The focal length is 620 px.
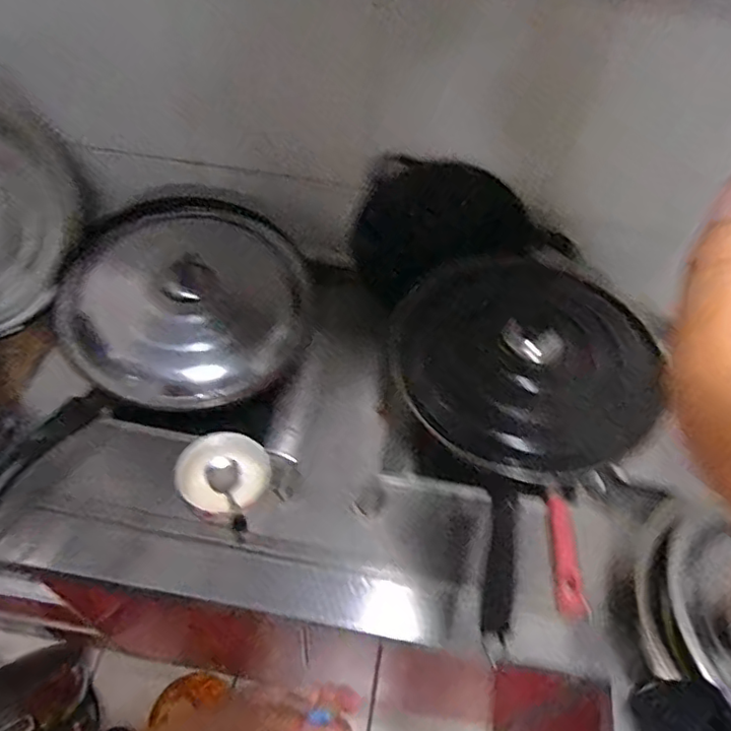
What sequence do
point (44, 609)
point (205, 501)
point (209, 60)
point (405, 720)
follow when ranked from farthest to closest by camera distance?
point (405, 720), point (44, 609), point (209, 60), point (205, 501)

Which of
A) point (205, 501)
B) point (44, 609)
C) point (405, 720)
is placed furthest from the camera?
point (405, 720)

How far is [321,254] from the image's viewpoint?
947 millimetres

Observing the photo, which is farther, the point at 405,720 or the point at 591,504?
the point at 405,720

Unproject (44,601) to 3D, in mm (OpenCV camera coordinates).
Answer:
(-577, 424, 1111)

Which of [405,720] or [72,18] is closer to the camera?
[72,18]

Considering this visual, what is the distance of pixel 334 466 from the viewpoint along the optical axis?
2.727 ft

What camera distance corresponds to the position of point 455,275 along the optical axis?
2.723ft

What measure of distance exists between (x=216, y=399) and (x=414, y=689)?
97.1 cm

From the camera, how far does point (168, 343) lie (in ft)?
2.511

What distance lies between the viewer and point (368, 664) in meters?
1.398

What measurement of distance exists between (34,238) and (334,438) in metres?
0.546

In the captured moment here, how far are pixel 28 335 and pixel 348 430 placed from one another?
0.506m

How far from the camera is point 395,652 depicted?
1.393m

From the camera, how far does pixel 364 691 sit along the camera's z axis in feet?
4.528

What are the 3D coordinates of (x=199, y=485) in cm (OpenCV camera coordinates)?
(-21.2, 15.4, 79.0)

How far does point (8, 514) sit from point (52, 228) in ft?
1.357

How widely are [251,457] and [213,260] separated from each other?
10.15 inches

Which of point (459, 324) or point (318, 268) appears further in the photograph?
point (318, 268)

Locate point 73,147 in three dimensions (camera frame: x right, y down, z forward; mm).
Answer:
(-465, -347, 986)

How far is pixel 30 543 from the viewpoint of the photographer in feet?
3.033

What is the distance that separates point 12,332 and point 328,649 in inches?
37.87

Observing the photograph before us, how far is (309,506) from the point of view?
2.621ft
